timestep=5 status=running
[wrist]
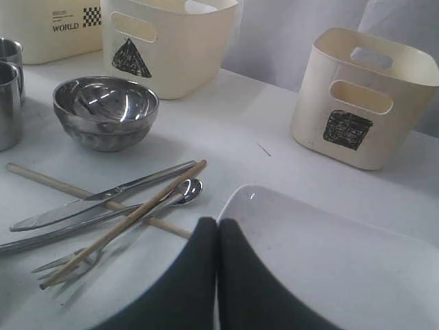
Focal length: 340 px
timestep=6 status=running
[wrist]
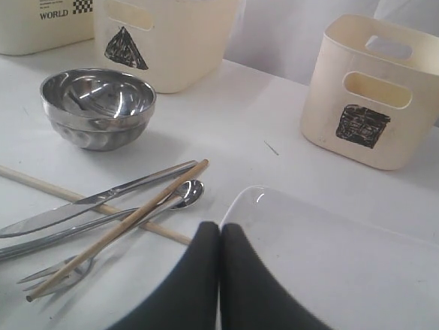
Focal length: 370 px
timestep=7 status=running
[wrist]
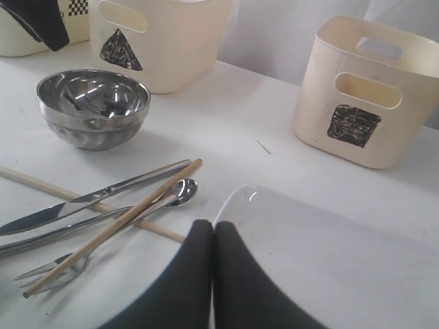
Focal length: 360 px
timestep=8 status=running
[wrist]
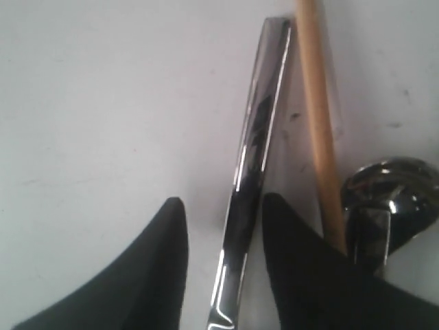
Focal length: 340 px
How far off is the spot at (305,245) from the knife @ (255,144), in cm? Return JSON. {"answer_cm": 4.0}
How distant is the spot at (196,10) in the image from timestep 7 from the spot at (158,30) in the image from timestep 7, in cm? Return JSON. {"answer_cm": 6.0}
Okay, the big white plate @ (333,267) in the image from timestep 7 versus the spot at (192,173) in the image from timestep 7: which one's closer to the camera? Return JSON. {"answer": "big white plate @ (333,267) in the image from timestep 7"}
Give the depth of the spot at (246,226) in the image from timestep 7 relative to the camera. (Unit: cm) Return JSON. {"answer_cm": 37.1}
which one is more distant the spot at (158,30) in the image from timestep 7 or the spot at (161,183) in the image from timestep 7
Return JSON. {"answer": "spot at (158,30) in the image from timestep 7"}
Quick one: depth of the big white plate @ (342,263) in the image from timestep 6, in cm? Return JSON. {"answer_cm": 35.3}
